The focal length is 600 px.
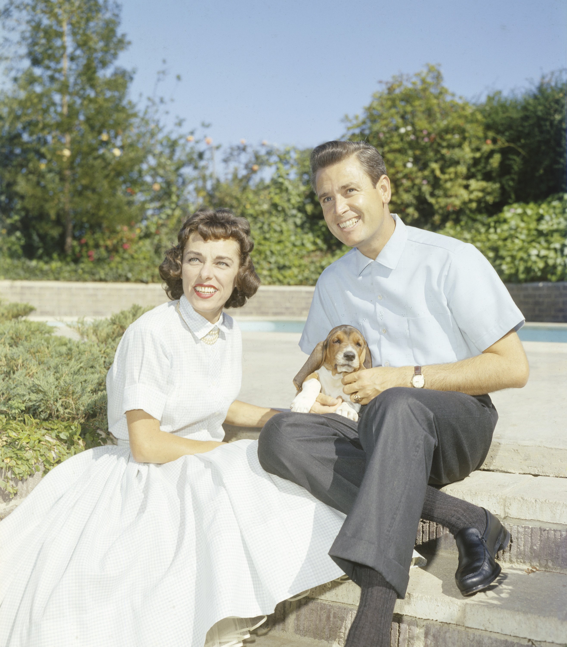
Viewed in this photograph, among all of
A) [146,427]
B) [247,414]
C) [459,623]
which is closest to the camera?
[459,623]

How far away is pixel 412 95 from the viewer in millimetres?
12617

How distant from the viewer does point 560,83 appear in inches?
479

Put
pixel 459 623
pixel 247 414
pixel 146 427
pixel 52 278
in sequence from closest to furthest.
pixel 459 623
pixel 146 427
pixel 247 414
pixel 52 278

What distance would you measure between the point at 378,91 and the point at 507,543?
39.3 ft

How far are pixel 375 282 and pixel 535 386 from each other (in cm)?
198

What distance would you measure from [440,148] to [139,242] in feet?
21.6

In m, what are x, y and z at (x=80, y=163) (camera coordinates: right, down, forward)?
(-4.32, -3.40, 12.82)

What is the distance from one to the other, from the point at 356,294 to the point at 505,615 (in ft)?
4.96

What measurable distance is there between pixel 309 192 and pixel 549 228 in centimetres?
494

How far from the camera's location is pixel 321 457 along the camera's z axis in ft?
7.63

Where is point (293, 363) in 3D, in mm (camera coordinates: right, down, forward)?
(89, 360, 5379)

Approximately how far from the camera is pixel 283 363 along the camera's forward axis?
541 centimetres

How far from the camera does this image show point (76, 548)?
2.23 meters

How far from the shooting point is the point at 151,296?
11.5 m

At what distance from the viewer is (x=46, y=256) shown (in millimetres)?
13617

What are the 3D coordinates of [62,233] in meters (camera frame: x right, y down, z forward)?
(-5.00, -2.03, 13.66)

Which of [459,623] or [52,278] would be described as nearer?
[459,623]

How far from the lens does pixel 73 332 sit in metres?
6.62

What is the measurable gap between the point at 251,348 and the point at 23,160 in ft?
31.5

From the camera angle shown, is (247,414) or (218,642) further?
(247,414)

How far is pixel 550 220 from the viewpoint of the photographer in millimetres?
10633

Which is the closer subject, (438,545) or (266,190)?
(438,545)
